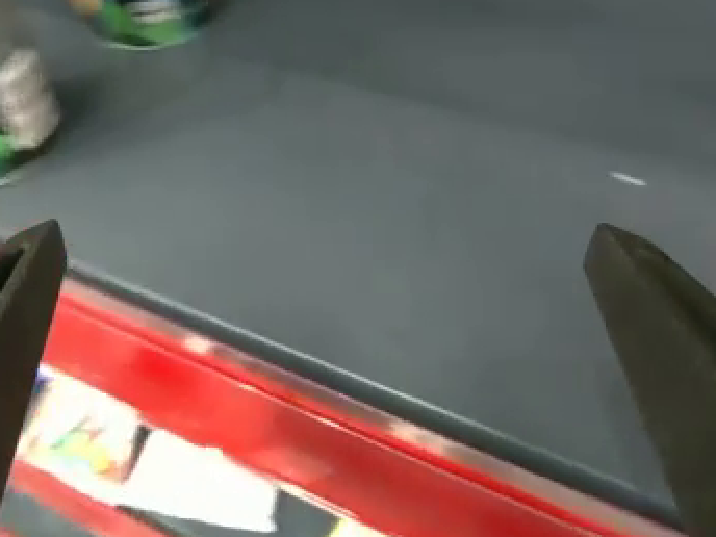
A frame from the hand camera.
> How far is pixel column 531, row 381 from me, looking through this camera? Answer in centimeters.
20.9 centimeters
> i need the depth for pixel column 177, row 421
Answer in centimeters.
23.4 centimeters
> how far away is pixel column 352, row 477 from the camera in this shot
Answer in centimeters.
21.4 centimeters
> the camera and pixel column 488, row 248 less than 40 centimeters apart?
Yes
> Is the distance from the camera to pixel column 344, row 438 greater than the distance to pixel column 17, row 205?
No
> Depth of pixel column 5, row 123 from the viewer? Answer in centimeters.
23.8 centimeters
